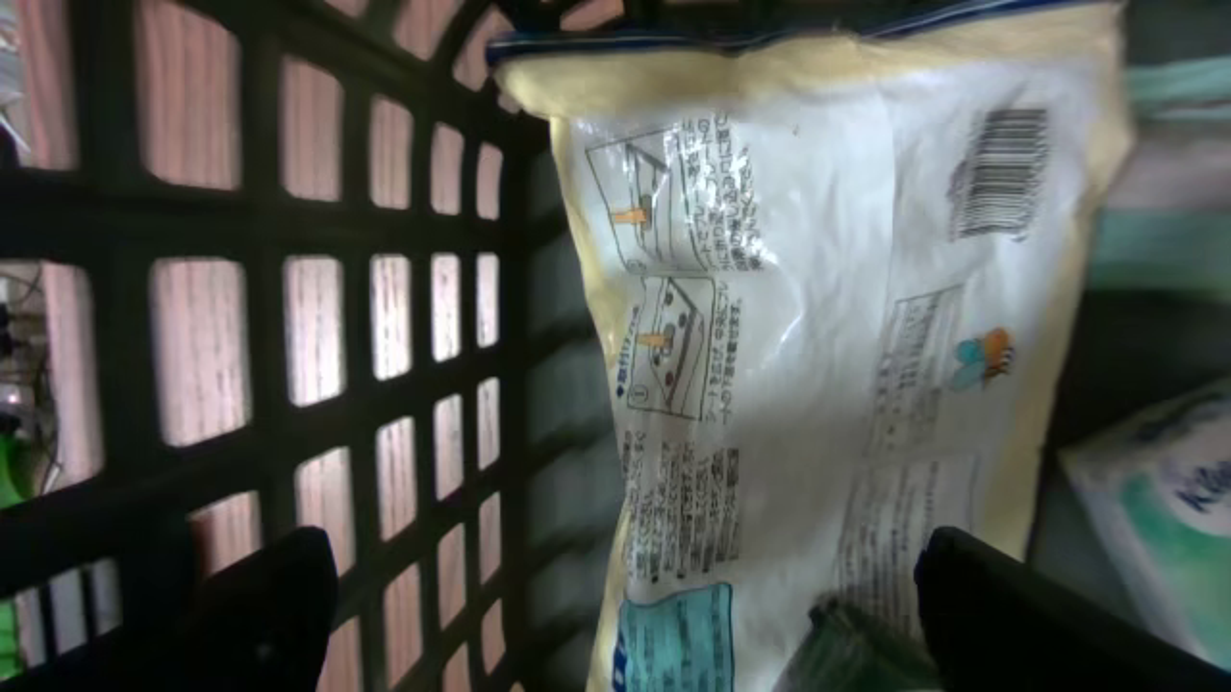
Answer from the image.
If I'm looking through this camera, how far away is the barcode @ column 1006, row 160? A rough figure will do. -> 0.12 metres
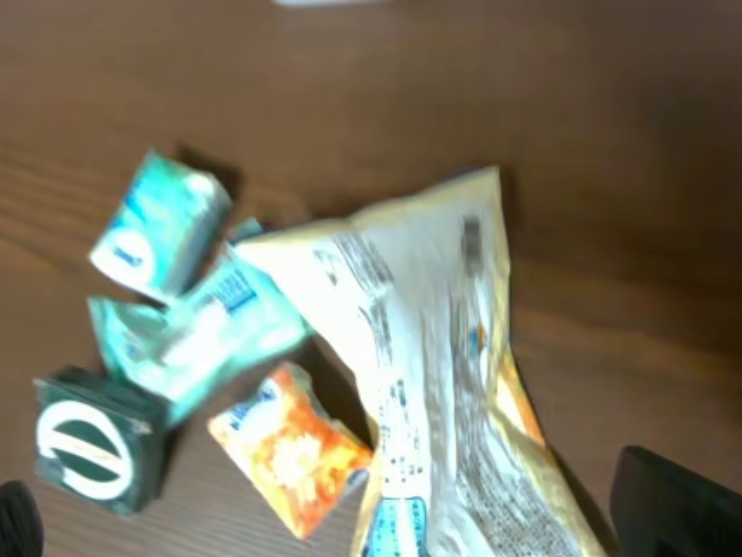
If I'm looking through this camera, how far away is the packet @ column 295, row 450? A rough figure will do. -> 0.26 metres
